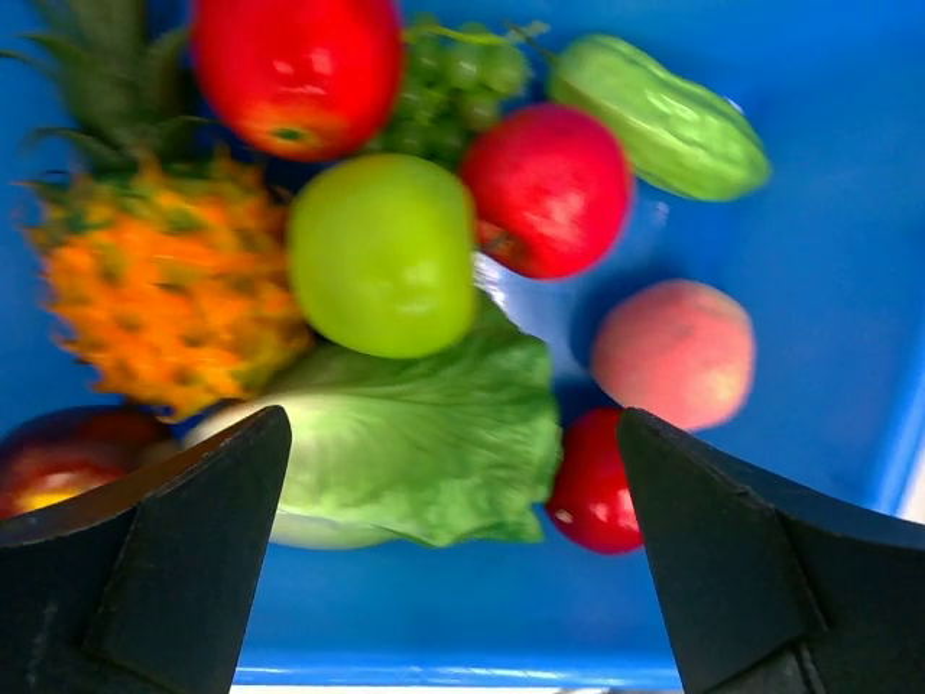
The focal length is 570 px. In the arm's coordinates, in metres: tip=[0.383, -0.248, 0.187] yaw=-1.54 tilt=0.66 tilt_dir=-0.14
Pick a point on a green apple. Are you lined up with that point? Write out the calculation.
Green apple: pixel (383, 223)
Spot straight below the gripper: (432, 358)
Gap right in the picture ≈ -0.018 m
Gap up in the picture ≈ 0.053 m
Picture right, in the arm's axes = (cos(yaw), sin(yaw)) = (cos(-1.54), sin(-1.54)) = (0.031, -1.000)
Picture up, in the arm's axes = (-sin(yaw), cos(yaw)) = (1.000, 0.031)
Move = gap right * picture right + gap up * picture up = -0.018 * (0.031, -1.000) + 0.053 * (1.000, 0.031) = (0.052, 0.020) m
New position = tip + move = (0.383, -0.248) + (0.052, 0.020) = (0.435, -0.228) m
Length of the move = sqrt(0.052^2 + 0.020^2) = 0.056 m
Lined up (within 0.02 m)? 0.056 >= 0.02, so no
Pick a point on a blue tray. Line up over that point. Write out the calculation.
Blue tray: pixel (820, 253)
Spot straight below the gripper: (432, 358)
Gap right in the picture ≈ 0.189 m
Gap up in the picture ≈ 0.043 m
Picture right, in the arm's axes = (cos(yaw), sin(yaw)) = (cos(-1.54), sin(-1.54)) = (0.031, -1.000)
Picture up, in the arm's axes = (-sin(yaw), cos(yaw)) = (1.000, 0.031)
Move = gap right * picture right + gap up * picture up = 0.189 * (0.031, -1.000) + 0.043 * (1.000, 0.031) = (0.049, -0.188) m
New position = tip + move = (0.383, -0.248) + (0.049, -0.188) = (0.432, -0.436) m
Length of the move = sqrt(0.049^2 + (-0.188)^2) = 0.194 m
Lined up before the move (within 0.02 m)? 0.194 >= 0.02, so no
